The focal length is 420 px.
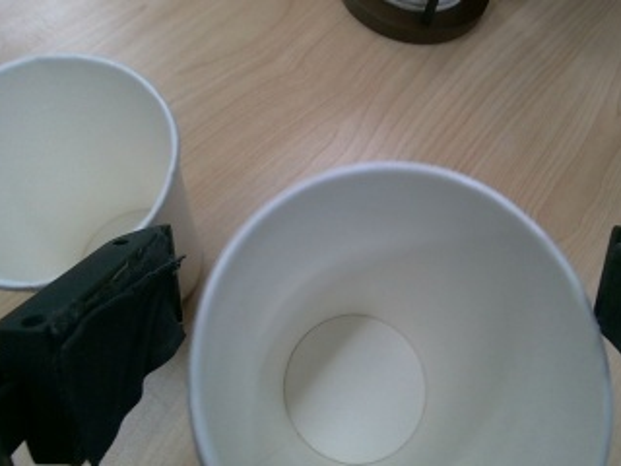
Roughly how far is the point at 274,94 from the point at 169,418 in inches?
7.04

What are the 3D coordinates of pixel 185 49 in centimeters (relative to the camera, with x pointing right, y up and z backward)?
(-7.6, 11.2, -26.3)

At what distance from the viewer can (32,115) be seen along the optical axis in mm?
147

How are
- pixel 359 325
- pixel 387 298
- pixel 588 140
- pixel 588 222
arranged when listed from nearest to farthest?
pixel 387 298 < pixel 359 325 < pixel 588 222 < pixel 588 140

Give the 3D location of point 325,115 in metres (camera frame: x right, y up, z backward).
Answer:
(0.009, 0.069, -0.247)

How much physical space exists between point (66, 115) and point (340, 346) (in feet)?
0.458

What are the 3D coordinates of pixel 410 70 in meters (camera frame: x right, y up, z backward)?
(0.064, 0.104, -0.265)

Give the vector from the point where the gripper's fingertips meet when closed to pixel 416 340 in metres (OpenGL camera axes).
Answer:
(0.027, -0.039, -0.065)

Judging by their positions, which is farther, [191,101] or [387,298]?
[191,101]

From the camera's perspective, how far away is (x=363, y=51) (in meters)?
0.270

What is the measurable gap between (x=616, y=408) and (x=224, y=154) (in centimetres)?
23.2

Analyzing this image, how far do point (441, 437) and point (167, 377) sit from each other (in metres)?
0.114

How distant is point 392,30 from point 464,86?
0.059m

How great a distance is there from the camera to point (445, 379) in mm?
160

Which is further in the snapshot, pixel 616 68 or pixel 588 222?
pixel 616 68

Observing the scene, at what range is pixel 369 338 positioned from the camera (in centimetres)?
19.0

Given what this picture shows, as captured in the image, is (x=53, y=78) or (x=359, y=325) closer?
(x=53, y=78)

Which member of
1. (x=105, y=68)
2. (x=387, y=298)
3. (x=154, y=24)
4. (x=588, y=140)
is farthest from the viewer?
(x=154, y=24)

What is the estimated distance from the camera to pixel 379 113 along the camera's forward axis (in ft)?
0.817

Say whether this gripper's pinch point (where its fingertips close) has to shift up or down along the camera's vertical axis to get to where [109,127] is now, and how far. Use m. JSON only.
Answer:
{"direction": "up", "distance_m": 0.046}

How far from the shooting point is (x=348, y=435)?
17.4 cm

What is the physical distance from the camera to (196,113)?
0.243m

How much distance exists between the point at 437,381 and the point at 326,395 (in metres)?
0.047

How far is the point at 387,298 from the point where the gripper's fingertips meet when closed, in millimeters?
64

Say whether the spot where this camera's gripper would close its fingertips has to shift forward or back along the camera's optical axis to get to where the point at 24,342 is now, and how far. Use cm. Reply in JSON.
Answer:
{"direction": "back", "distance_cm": 5.4}

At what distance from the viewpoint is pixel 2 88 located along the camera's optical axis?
0.455ft

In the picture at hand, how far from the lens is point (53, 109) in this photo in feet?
0.489
